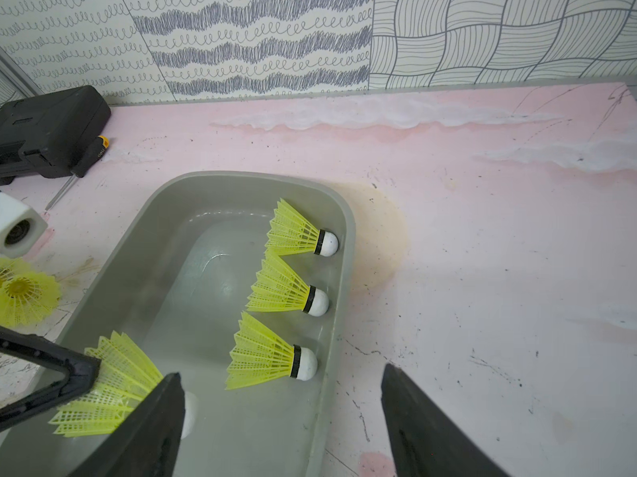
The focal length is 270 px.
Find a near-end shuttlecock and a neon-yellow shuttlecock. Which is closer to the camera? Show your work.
Near-end shuttlecock: at (293, 235), depth ≈ 28.8 cm
Neon-yellow shuttlecock: at (25, 300), depth ≈ 36.1 cm
Comparison: 28.8 < 36.1
Answer: near-end shuttlecock
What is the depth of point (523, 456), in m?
0.20
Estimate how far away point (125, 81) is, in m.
0.59
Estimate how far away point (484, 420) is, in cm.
21.4
